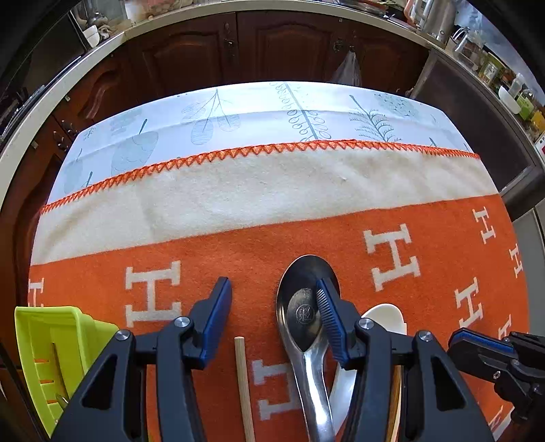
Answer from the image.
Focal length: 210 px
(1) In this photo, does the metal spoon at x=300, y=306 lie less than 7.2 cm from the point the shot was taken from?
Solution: no
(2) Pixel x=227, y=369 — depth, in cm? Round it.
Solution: The depth is 10 cm.
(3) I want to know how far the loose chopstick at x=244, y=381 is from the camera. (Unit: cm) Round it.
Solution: Roughly 10 cm from the viewpoint.
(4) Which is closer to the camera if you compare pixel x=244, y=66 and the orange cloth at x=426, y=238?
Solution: The orange cloth at x=426, y=238.
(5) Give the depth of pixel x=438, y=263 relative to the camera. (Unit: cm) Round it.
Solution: Maybe 13 cm.
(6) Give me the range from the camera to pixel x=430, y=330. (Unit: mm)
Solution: Estimated at 113 mm.
